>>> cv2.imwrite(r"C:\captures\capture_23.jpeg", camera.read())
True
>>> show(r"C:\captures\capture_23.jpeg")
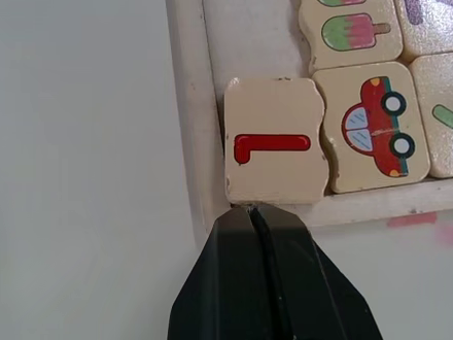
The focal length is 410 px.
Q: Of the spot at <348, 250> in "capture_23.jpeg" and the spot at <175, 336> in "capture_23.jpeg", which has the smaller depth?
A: spot at <175, 336> in "capture_23.jpeg"
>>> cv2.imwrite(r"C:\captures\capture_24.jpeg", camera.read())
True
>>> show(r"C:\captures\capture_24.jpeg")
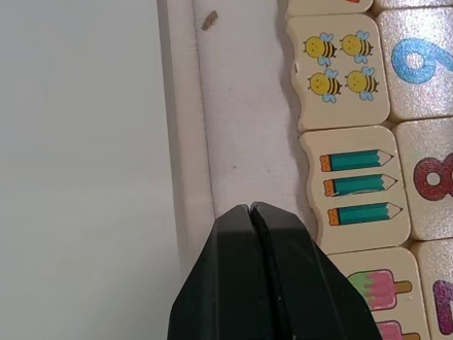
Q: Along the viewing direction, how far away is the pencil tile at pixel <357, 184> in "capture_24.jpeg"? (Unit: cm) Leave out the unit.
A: 11.8
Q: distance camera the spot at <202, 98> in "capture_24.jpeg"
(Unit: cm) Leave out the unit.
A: 12.2
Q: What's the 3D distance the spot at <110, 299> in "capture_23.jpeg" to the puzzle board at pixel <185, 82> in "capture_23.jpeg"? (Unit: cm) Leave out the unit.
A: 6.4
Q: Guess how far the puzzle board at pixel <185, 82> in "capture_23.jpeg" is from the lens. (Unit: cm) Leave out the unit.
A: 11.8
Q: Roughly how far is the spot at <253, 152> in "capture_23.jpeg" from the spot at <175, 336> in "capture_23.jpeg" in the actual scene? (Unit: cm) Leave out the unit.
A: 6.0
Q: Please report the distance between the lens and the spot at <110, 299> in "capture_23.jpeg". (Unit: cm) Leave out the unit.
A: 10.8
